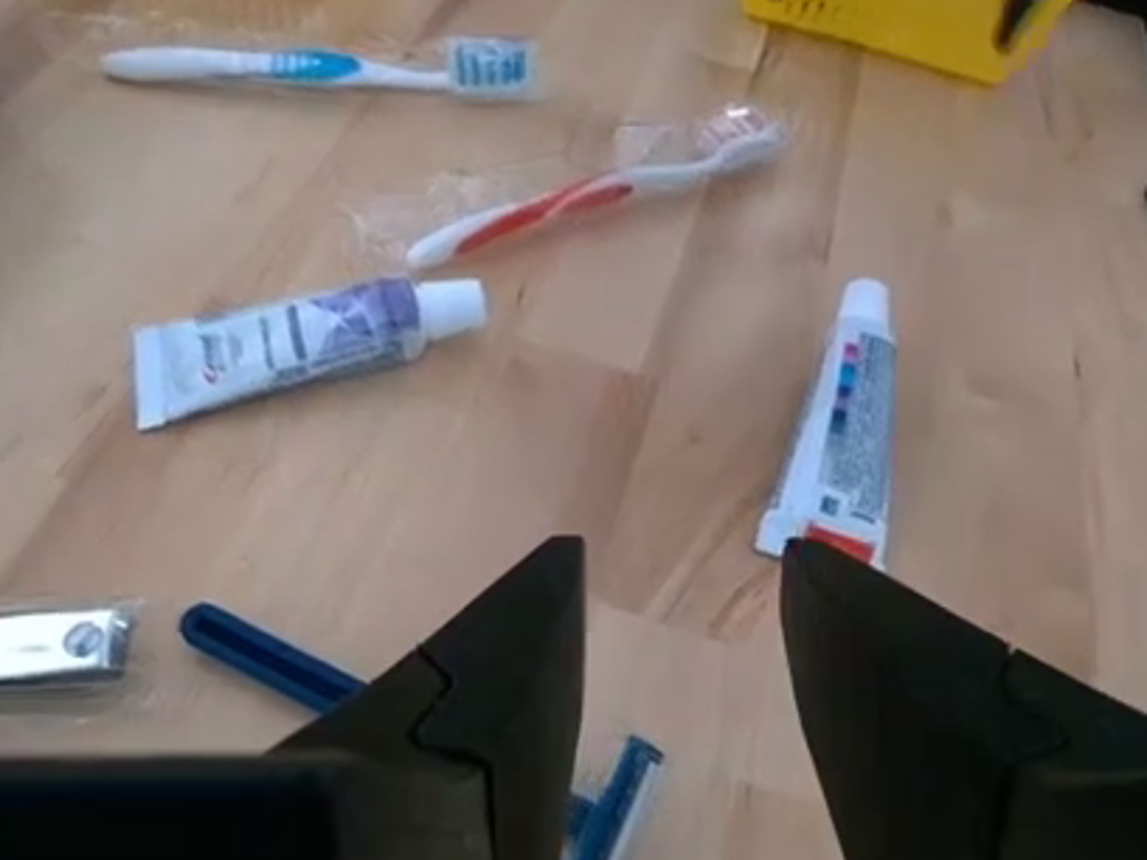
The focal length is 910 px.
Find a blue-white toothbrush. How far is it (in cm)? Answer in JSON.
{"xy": [490, 71], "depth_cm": 34.7}
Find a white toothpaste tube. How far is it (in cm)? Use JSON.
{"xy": [215, 361], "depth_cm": 25.4}
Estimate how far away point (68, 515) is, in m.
0.23
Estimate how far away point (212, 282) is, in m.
0.28
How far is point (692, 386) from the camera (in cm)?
28.7
